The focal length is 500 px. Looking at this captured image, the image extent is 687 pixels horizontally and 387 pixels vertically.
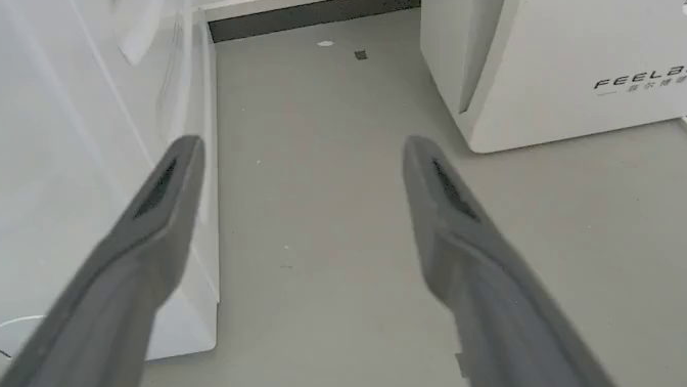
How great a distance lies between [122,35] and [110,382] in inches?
11.94

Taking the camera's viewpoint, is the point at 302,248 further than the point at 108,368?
Yes

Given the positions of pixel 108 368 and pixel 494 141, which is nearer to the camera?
pixel 108 368

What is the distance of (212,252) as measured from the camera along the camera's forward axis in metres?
0.50

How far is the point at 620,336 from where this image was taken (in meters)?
0.48

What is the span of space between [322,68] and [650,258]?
1.529ft

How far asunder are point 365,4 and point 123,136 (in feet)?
1.98

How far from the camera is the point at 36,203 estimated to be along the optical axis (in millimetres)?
269

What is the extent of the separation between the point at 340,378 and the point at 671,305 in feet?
1.00

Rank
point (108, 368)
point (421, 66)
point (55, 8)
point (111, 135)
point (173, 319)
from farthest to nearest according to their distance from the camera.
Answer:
point (421, 66) > point (173, 319) > point (111, 135) > point (55, 8) > point (108, 368)

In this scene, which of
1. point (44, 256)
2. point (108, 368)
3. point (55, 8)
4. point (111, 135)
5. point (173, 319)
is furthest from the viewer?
point (173, 319)

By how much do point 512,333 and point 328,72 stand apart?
0.69m

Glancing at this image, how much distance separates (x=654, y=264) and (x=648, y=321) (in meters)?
0.06

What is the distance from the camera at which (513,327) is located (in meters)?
0.07

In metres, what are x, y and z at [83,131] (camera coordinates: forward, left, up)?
(0.236, 0.129, 0.030)

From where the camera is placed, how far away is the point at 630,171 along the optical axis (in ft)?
1.93

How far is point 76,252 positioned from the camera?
31.1 cm

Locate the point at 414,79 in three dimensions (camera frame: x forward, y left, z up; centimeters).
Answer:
(70.7, -10.0, 16.2)

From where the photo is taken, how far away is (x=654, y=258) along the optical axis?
523 millimetres

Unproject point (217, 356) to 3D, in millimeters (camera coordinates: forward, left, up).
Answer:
(487, 119, -152)

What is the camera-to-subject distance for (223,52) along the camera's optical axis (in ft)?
2.61

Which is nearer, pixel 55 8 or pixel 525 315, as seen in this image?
pixel 525 315

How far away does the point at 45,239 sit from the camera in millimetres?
295
